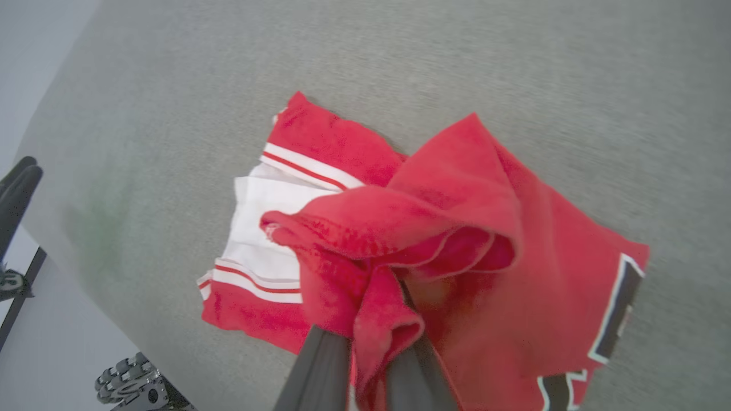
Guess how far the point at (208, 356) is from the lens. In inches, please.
9.1 inches.
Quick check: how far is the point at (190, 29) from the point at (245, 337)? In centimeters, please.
34.3 centimeters.
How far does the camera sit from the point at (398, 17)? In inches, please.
9.6 inches.
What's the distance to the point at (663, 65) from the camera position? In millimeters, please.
183 millimeters.
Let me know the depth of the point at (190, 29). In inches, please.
12.6 inches.
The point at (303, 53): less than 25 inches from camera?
Yes.
